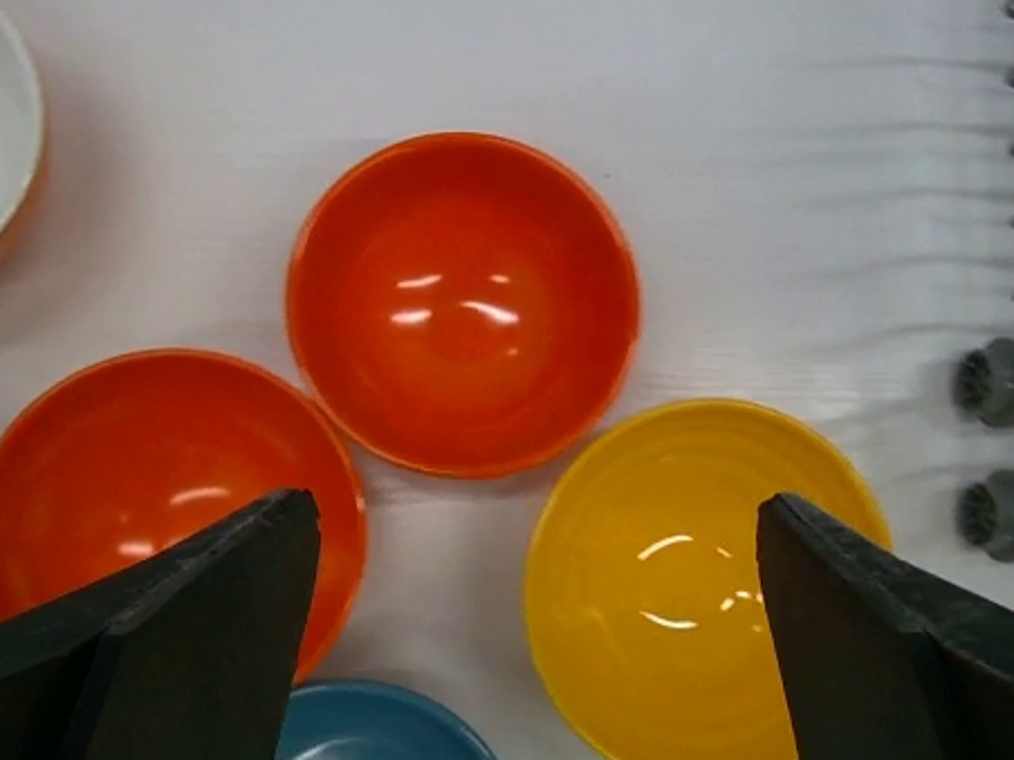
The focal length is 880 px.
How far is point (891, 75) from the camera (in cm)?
36.8
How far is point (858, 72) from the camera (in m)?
0.365
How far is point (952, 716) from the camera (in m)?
0.074
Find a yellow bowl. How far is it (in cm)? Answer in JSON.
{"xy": [649, 640], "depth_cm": 30.1}
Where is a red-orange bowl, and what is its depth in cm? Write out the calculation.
Location: (465, 310)
Edges: (286, 304), (638, 304)
Span in the image = 638 - 286 = 352 px
Real span: about 11.0 cm
Depth = focal length * real span / span in the image = 880 * 11.0 / 352 = 27.5 cm
